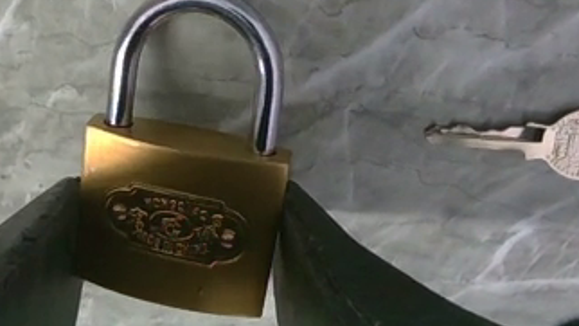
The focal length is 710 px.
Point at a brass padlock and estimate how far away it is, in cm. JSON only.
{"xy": [187, 238], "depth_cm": 13.0}
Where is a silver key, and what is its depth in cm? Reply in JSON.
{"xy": [558, 143], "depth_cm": 12.8}
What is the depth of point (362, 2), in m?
0.116
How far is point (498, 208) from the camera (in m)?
0.143
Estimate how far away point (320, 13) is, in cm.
11.9
